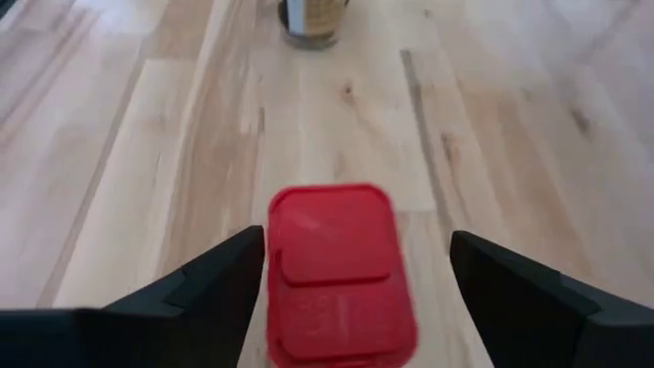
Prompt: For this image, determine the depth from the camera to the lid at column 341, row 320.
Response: 4.1 inches

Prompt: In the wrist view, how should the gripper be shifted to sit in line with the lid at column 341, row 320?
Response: 0.2 inches left, 0.8 inches down

